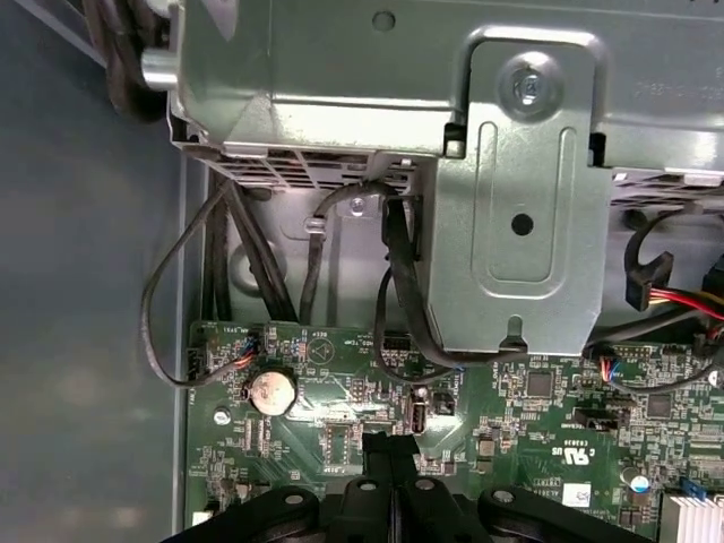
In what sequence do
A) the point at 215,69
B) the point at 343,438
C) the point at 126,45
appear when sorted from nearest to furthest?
the point at 215,69 < the point at 126,45 < the point at 343,438

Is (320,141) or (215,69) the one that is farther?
(320,141)

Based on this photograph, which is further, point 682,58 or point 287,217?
point 287,217

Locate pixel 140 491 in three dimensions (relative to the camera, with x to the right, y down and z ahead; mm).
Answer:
(-86, 83, 171)

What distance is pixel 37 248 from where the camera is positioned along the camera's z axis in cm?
10.9

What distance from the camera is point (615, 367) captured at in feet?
0.680

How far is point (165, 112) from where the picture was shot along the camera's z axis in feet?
0.501

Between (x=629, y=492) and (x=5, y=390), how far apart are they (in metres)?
0.247

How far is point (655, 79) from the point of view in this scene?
0.394 feet

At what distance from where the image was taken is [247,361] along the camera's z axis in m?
0.204

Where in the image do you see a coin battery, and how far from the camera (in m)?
(273,389), 0.200 m

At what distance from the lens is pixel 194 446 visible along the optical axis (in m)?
0.207

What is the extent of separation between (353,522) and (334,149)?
0.298 feet

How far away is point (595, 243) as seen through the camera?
0.399 feet

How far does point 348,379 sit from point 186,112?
16.1cm

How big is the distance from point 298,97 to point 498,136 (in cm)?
5.5

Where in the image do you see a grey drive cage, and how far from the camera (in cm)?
(514, 192), 12.1 cm

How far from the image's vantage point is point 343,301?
8.62 inches

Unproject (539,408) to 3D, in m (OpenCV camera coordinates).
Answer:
(0.083, 0.062, 0.208)
